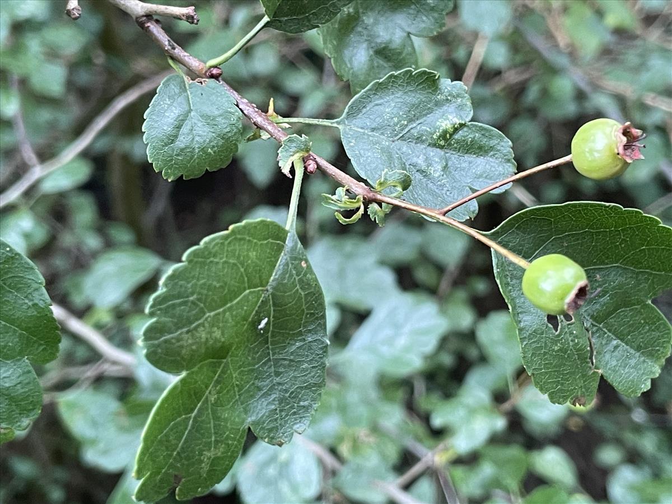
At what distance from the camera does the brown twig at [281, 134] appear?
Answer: 12.4 centimetres.
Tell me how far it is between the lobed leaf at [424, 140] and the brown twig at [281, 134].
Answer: 2.4 centimetres.
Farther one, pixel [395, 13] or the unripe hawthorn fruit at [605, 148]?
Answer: Pixel [395, 13].
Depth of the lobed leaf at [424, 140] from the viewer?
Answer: 13.1 centimetres.
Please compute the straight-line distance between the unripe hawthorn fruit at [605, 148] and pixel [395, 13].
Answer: 5.0 centimetres.
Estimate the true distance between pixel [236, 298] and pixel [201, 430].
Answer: 2.0 centimetres.
